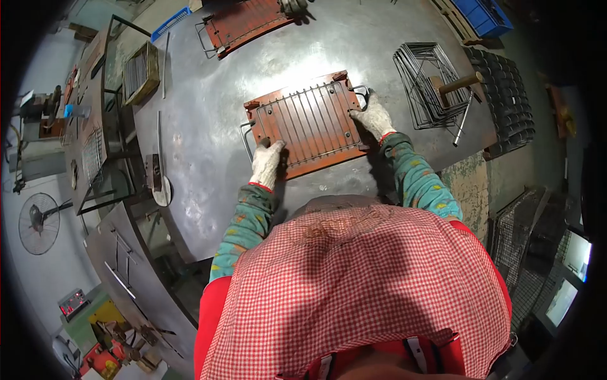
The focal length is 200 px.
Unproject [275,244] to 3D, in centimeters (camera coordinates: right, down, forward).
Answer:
(-3.1, 6.8, 25.3)

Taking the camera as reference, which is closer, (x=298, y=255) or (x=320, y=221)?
(x=298, y=255)

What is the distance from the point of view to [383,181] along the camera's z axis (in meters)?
0.510

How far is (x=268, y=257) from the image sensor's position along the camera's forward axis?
0.235 meters

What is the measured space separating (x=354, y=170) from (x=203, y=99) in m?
0.525

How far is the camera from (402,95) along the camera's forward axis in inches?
18.56

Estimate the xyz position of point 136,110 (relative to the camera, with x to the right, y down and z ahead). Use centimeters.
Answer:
(-70.5, -36.0, 56.5)

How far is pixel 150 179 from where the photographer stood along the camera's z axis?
1.782 feet

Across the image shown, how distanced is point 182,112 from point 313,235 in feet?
1.971

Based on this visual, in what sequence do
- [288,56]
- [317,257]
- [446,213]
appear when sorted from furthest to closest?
[288,56] > [446,213] > [317,257]

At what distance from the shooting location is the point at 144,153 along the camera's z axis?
0.588m

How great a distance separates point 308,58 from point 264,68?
0.444 ft

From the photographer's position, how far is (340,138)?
1.670 feet

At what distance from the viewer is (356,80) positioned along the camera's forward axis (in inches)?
18.84

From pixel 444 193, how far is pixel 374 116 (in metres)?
0.234

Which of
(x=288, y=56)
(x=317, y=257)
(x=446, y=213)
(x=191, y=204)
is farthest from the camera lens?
(x=191, y=204)

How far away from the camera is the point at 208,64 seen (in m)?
0.498

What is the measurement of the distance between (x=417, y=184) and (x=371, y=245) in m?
0.200

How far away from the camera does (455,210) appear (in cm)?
25.4

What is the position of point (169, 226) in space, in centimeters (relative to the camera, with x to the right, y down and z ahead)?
(-49.9, 12.7, 62.7)

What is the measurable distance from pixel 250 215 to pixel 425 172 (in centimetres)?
35.3

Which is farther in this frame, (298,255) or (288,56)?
(288,56)

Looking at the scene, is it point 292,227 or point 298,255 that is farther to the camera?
point 292,227
